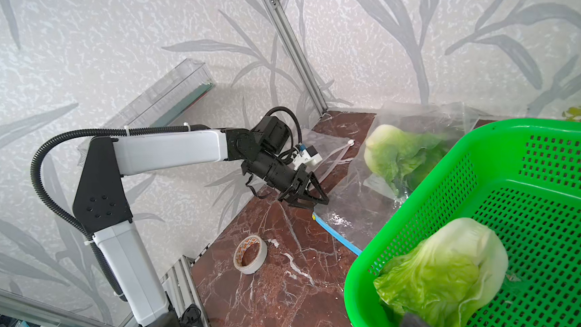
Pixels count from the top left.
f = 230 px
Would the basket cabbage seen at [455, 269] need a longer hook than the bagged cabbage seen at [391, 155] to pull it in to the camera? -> No
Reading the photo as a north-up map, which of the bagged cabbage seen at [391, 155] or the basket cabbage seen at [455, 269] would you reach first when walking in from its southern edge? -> The basket cabbage
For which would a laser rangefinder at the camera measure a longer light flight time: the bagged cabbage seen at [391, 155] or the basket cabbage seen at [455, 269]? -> The bagged cabbage
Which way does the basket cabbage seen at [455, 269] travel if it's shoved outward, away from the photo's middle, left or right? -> Right
